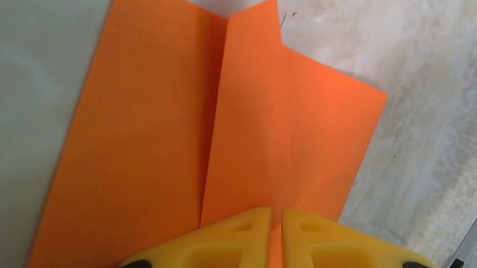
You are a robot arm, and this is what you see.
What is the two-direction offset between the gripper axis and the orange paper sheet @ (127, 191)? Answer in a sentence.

Shift 0.025 m left and 0.031 m up.

